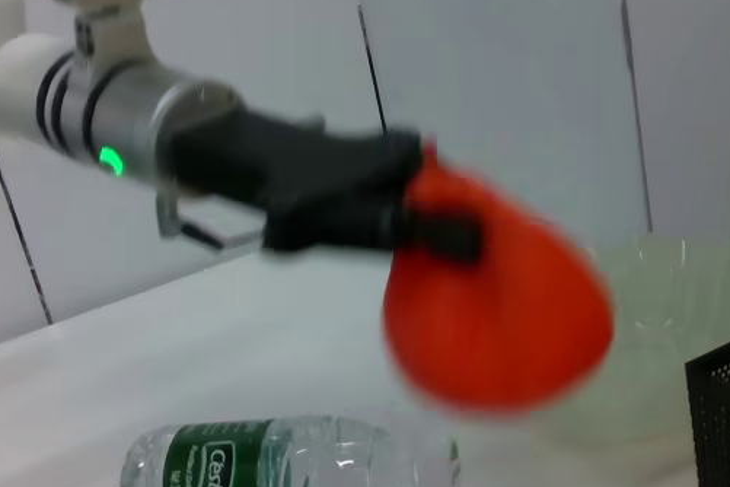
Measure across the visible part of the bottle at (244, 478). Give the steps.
Physical size ≈ 17.9 cm
Edges: (121, 480), (457, 477)
Size in pixels = √((457 − 121)² + (480 − 477)²) = 336 px
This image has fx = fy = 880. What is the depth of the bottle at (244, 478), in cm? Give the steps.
Distance = focal length × physical size ÷ size in pixels = 880 × 17.9 ÷ 336 = 46.9 cm
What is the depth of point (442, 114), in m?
0.917
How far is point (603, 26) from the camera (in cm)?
67.9
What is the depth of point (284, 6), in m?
0.953
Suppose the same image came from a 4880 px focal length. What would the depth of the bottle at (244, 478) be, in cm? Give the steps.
Distance = focal length × physical size ÷ size in pixels = 4880 × 17.9 ÷ 336 = 260.0 cm
